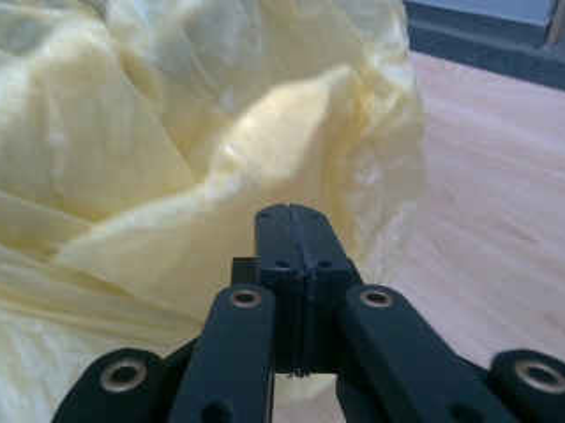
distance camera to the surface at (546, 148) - 38.1 centimeters
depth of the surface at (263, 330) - 6.4 centimeters
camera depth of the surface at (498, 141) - 39.8 centimeters
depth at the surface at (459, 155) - 39.8 centimeters
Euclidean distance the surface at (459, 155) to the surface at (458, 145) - 1.6 centimeters
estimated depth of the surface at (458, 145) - 40.7 centimeters
